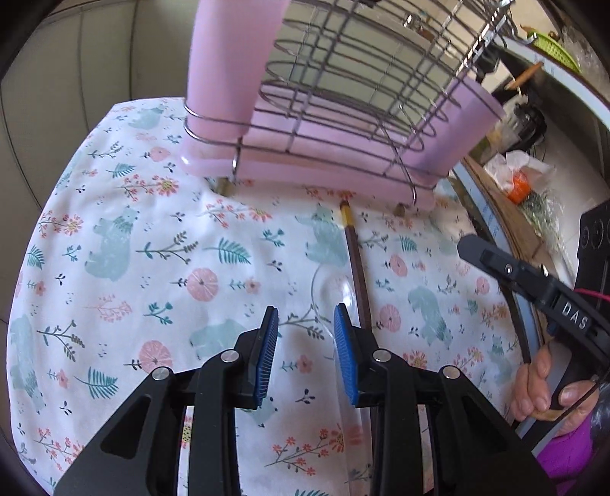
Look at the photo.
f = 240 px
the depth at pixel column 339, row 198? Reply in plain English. The estimated depth of pixel column 339, row 198 from the camera is 21.8 cm.
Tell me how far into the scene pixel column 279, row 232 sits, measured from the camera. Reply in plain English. Pixel column 279, row 232 lies at roughly 17.7 cm from the camera.
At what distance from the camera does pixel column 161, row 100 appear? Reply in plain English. Relative to the camera, pixel column 161, row 100 sits at a depth of 21.5 cm.
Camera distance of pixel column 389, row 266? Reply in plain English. The z-distance from the camera to pixel column 389, row 266 is 19.9 cm.
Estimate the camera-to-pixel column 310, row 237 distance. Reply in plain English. Pixel column 310, row 237 appears at a camera distance of 18.4 cm.
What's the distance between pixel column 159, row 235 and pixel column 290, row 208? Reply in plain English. The distance of pixel column 159, row 235 from pixel column 290, row 208 is about 10.6 cm.
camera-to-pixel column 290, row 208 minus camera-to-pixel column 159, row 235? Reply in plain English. Measured from the camera, pixel column 290, row 208 sits behind pixel column 159, row 235 by 5.1 cm.
